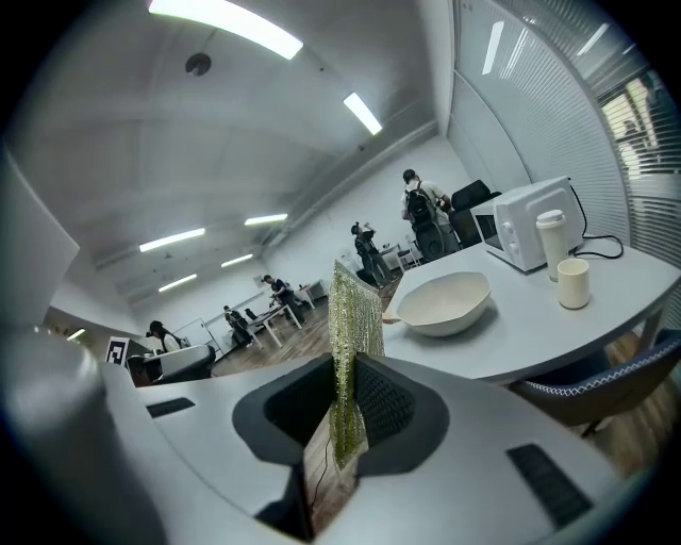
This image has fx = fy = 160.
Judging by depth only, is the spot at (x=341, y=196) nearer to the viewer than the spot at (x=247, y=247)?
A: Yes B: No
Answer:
A
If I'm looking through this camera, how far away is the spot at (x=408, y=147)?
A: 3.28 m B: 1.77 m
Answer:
A
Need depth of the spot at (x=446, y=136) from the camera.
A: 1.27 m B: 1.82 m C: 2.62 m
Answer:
C
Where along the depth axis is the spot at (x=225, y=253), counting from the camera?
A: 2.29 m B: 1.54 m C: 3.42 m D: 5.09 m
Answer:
D
